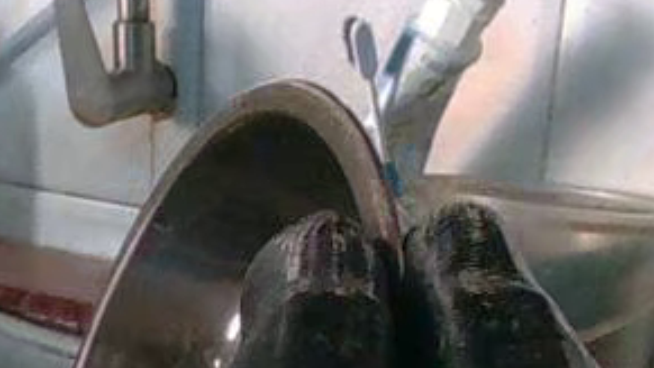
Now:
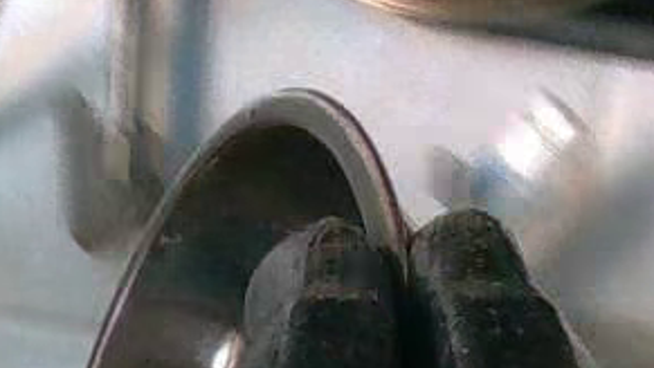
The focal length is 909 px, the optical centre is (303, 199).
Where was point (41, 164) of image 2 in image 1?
hidden
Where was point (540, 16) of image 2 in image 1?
out of view
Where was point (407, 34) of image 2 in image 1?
out of view
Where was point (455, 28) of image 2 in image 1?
out of view
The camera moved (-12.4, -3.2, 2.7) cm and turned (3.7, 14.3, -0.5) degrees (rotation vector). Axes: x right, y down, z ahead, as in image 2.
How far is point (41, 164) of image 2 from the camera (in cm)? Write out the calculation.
In image 1: hidden, so can't triangulate
Estimated depth ≈ 45.1 cm
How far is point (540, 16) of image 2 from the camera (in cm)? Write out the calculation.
In image 1: out of view, so can't triangulate
Estimated depth ≈ 38.8 cm
